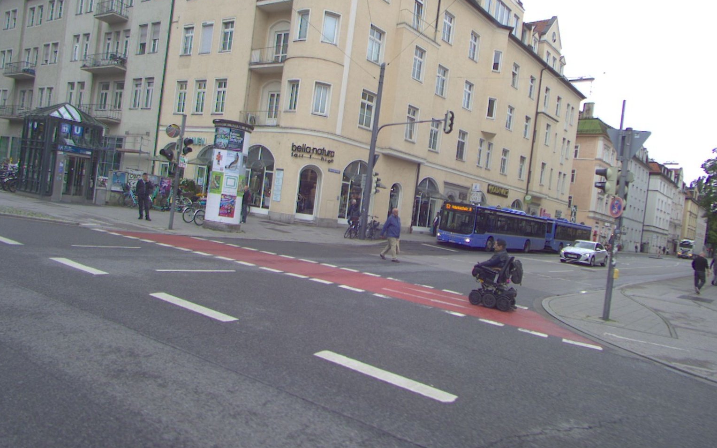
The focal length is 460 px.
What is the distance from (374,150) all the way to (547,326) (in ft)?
53.2

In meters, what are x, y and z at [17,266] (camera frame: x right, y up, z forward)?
(-5.17, -0.62, 7.21)

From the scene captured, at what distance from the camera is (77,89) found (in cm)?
3967

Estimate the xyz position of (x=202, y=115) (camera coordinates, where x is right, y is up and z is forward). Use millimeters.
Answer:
(-10256, 6881, 30735)

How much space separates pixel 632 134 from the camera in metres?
9.31

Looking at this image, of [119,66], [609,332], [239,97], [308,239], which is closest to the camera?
[609,332]

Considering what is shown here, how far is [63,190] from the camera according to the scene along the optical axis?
2064cm

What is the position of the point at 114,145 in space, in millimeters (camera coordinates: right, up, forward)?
(-19045, 5942, 36690)

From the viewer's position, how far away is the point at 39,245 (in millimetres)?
9350

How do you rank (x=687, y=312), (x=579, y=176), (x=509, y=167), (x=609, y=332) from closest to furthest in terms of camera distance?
1. (x=609, y=332)
2. (x=687, y=312)
3. (x=509, y=167)
4. (x=579, y=176)

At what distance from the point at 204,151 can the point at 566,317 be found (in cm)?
2663

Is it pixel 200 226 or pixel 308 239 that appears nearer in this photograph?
pixel 200 226

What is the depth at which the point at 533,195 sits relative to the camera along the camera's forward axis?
151 feet

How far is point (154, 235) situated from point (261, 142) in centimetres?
1368

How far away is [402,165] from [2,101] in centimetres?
4288

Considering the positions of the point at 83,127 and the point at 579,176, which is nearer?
the point at 83,127

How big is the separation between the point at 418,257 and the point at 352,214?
7.81 m

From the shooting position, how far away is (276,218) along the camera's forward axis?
26.0 meters

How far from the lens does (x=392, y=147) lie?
28.9 metres

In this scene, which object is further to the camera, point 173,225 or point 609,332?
point 173,225

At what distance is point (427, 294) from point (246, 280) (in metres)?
3.78

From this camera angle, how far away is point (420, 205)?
33083 millimetres

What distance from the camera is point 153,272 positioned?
26.7 feet
